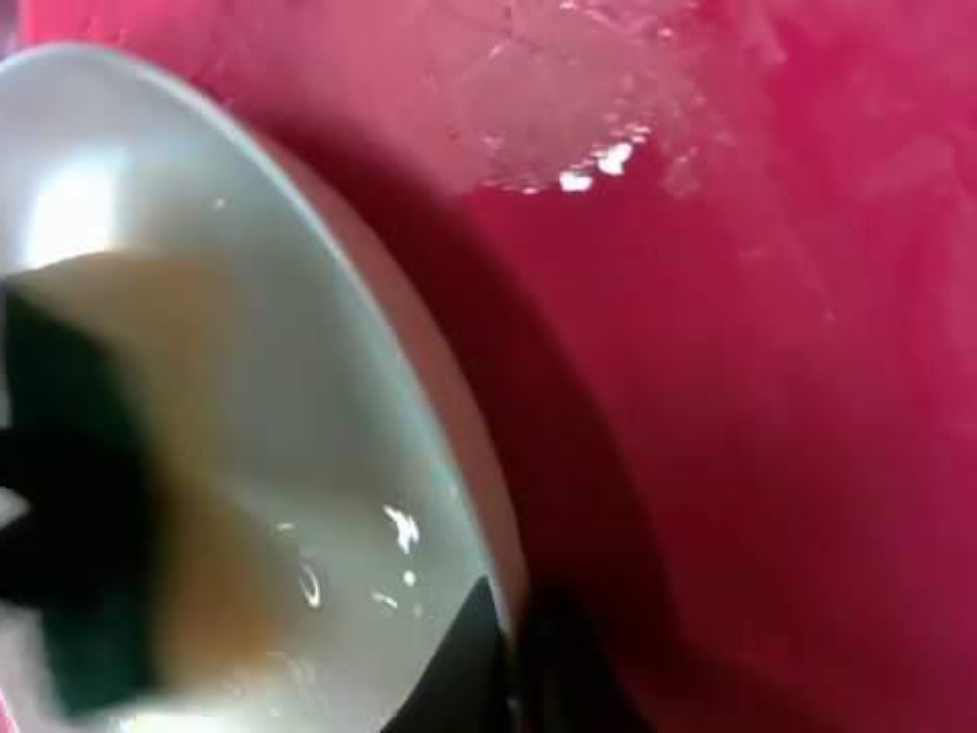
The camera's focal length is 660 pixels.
shift to point the jaws at the sponge (cm; use signs: + is left and up): 8.8, 2.2
TCP to the sponge along tool axis (cm): 6.0
